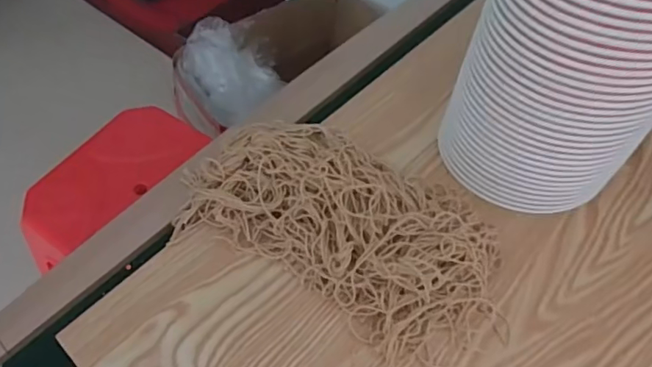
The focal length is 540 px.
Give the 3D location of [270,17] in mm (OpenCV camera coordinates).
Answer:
(-117, -328, 1074)

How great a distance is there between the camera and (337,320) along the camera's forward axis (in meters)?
0.47

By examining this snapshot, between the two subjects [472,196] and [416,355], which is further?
[472,196]

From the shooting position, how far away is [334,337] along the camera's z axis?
0.47 meters

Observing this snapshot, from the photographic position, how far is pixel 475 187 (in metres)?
0.58

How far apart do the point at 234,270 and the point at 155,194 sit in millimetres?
129

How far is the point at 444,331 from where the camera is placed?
48.0 cm

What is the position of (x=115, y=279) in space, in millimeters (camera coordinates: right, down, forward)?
(-203, 93, 490)

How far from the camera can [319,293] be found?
0.49m

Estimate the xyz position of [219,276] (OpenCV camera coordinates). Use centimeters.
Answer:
(-10.1, 8.7, 49.3)

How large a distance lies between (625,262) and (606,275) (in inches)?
0.94

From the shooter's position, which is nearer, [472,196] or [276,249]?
[276,249]

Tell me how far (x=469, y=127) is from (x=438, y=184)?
0.06m

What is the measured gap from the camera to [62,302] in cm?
47.0

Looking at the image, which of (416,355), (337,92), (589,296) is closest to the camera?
(416,355)

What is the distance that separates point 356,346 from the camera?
0.46m

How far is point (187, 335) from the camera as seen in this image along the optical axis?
459mm

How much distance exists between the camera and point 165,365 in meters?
0.44

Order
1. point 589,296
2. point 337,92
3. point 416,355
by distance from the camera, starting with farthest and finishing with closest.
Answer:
point 337,92 > point 589,296 > point 416,355

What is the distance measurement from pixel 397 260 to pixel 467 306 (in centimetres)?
7.8

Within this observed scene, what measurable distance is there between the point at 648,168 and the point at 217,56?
63.8 cm

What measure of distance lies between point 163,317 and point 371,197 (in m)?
0.22

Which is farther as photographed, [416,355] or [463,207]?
[463,207]
